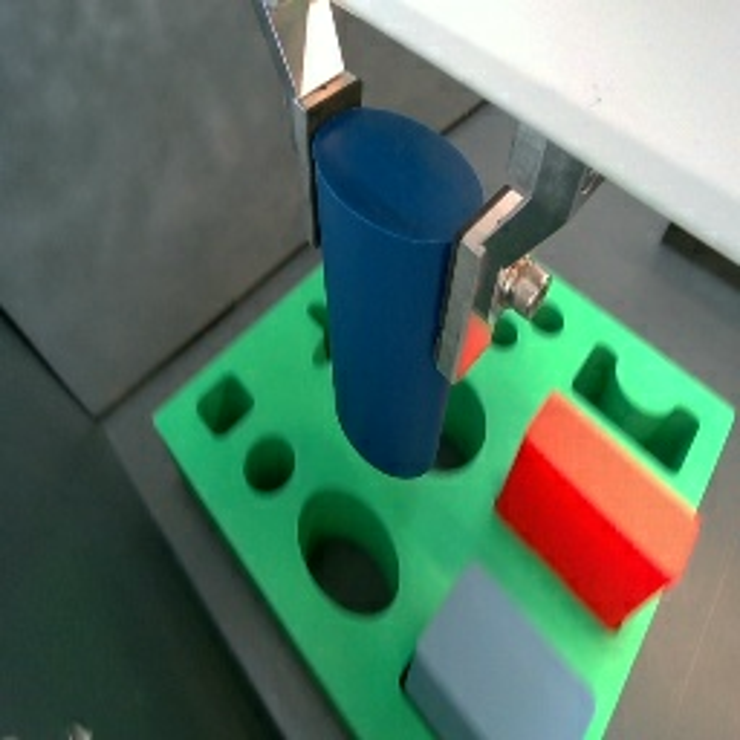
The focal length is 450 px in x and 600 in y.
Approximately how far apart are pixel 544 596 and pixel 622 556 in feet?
0.14

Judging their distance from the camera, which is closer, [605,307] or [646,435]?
[646,435]

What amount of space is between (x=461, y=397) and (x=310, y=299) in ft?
0.34

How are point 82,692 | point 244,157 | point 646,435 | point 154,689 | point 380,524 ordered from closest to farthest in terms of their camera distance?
point 82,692 → point 154,689 → point 380,524 → point 646,435 → point 244,157

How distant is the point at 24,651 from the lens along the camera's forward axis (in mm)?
124

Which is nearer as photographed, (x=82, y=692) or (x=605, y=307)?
(x=82, y=692)

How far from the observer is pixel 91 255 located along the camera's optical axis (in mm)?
296

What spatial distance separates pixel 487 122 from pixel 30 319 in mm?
427

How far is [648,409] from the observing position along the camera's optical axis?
0.25 m

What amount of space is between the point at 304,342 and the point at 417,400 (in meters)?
0.12

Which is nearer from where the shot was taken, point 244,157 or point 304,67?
point 304,67

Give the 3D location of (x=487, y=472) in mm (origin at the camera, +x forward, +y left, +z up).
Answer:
(231, -64, -38)

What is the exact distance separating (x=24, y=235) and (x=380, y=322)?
0.847 ft

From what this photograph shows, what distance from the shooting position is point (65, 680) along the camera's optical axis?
12.9cm

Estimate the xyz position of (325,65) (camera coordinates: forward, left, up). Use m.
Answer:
(0.142, 0.011, 0.073)

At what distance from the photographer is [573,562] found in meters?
0.19

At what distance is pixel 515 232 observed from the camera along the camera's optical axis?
110mm

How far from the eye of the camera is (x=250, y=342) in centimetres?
27.1

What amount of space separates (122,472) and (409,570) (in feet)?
0.61

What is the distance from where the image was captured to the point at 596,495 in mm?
170

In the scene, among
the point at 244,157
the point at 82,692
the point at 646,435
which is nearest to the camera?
the point at 82,692

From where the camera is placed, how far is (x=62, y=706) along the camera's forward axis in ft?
0.40

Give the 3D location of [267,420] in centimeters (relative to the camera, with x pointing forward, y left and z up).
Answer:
(24.6, 5.1, -1.9)
